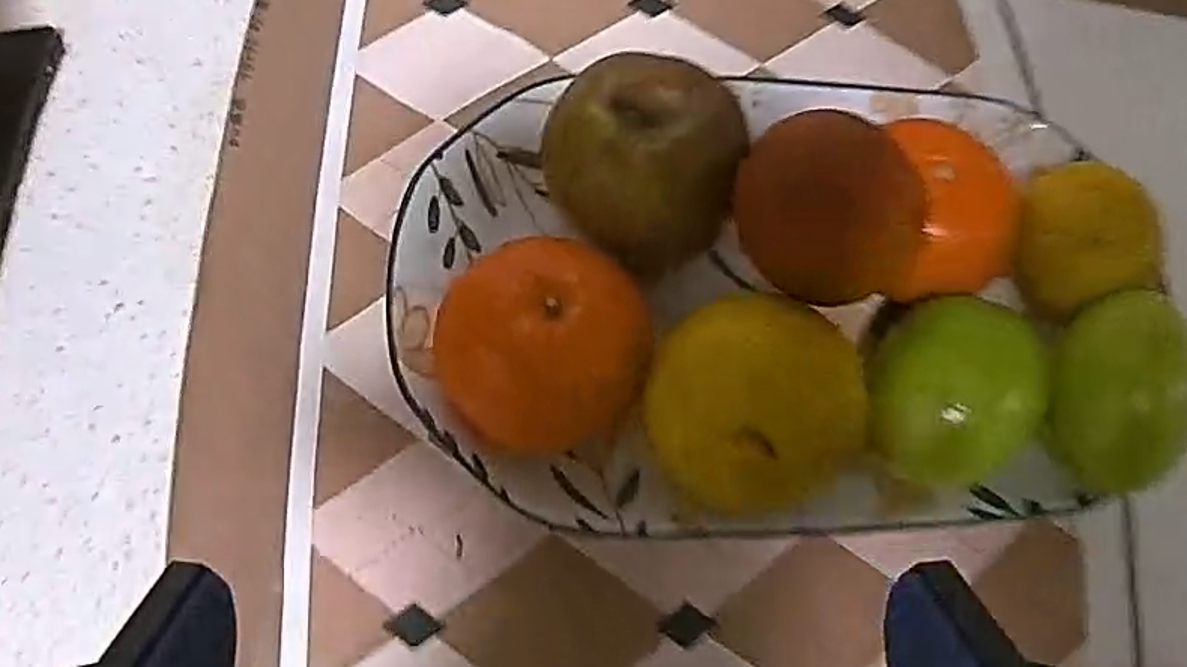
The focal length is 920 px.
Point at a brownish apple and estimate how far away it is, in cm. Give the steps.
Position in the image: (640, 159)
Endpoints: (584, 234), (710, 74)
Apparent size = sqrt((710 - 584)^2 + (234 - 74)^2) = 204 px
Real size ≈ 6.3 cm
Distance = focal length * real size / apparent size = 920 * 6.3 / 204 = 28.4 cm
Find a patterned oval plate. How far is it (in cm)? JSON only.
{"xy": [466, 181], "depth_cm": 30.7}
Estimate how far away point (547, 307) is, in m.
0.250
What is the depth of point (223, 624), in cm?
10.9
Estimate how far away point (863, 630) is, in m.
0.273
